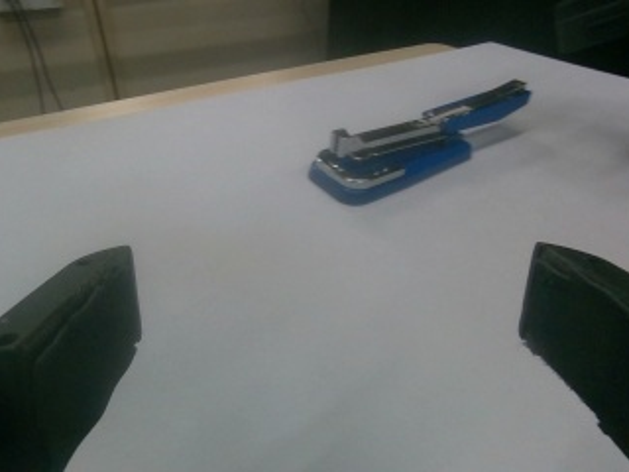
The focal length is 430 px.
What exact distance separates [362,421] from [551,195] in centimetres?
23.2

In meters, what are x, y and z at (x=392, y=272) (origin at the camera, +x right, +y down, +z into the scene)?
(0.043, 0.020, 0.242)

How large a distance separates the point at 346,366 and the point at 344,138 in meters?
0.155

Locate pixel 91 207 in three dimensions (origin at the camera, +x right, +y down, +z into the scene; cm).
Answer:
(-15.0, -1.9, 27.6)

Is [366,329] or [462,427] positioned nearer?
[462,427]

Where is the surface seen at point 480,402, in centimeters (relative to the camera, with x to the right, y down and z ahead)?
(7.0, 7.0, 18.4)

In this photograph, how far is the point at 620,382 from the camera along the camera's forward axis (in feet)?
0.240

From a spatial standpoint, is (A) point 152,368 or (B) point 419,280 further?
(B) point 419,280

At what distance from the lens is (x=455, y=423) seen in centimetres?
17.5

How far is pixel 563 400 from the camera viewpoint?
187 millimetres

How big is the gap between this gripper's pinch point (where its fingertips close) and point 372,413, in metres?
0.092

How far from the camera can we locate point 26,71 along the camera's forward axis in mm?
1182

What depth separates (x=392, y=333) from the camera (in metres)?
0.209

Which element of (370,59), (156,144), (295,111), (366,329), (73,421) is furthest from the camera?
(370,59)

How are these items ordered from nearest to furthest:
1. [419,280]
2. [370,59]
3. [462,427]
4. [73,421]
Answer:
[73,421] → [462,427] → [419,280] → [370,59]

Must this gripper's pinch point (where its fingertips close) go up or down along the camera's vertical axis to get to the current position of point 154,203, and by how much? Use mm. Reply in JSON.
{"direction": "up", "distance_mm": 30}

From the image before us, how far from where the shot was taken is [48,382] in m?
0.059

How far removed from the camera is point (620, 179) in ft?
1.117

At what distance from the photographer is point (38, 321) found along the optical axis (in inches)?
2.35

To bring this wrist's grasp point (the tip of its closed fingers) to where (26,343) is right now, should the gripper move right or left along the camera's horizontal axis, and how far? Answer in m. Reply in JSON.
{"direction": "left", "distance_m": 0.042}

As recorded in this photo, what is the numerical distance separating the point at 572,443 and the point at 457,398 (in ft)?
0.146

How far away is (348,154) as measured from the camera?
29.3 cm

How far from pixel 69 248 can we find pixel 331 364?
0.168 meters

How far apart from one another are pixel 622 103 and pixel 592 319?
0.500 metres

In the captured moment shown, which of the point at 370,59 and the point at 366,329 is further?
the point at 370,59

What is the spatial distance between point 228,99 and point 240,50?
1342 mm

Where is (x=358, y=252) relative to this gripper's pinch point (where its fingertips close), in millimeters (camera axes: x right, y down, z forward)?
(24, 2, 141)
